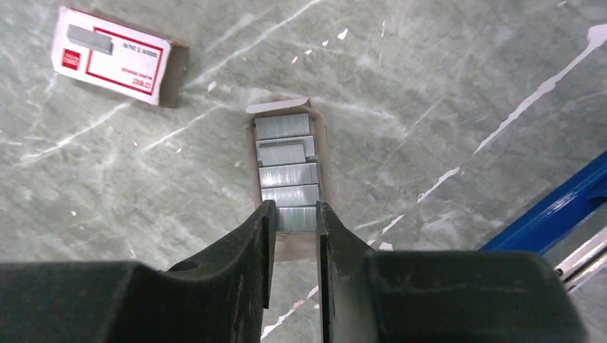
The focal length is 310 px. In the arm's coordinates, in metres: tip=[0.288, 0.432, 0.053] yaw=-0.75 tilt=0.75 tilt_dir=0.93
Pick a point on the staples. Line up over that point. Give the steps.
Staples: pixel (288, 172)
Where the gripper would land: (305, 194)
Gap right in the image ≈ -0.009 m
Gap up in the image ≈ 0.013 m
Image right, in the arm's axes = (cos(yaw), sin(yaw)) = (cos(-0.75), sin(-0.75)) = (0.732, -0.682)
Image up, in the arm's axes = (-sin(yaw), cos(yaw)) = (0.682, 0.732)
Move = gap right · image right + gap up · image up = -0.009 · (0.732, -0.682) + 0.013 · (0.682, 0.732) = (0.002, 0.016) m
Target = tip + move = (0.288, 0.432) + (0.002, 0.016) = (0.290, 0.448) m
Length of the move = √(0.002² + 0.016²) = 0.016 m
Lined up before moving (within 0.02 m)? 0.016 < 0.02, so yes
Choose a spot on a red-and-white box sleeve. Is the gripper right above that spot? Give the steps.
Red-and-white box sleeve: pixel (111, 56)
Where the gripper would land: (305, 194)
Gap right in the image ≈ -0.108 m
Gap up in the image ≈ 0.078 m
Image right, in the arm's axes = (cos(yaw), sin(yaw)) = (cos(-0.75), sin(-0.75)) = (0.732, -0.682)
Image up, in the arm's axes = (-sin(yaw), cos(yaw)) = (0.682, 0.732)
Move = gap right · image right + gap up · image up = -0.108 · (0.732, -0.682) + 0.078 · (0.682, 0.732) = (-0.026, 0.131) m
Target = tip + move = (0.288, 0.432) + (-0.026, 0.131) = (0.262, 0.563) m
Length of the move = √((-0.026)² + 0.131²) = 0.134 m
Lined up (within 0.02 m)? 0.134 ≥ 0.02, so no
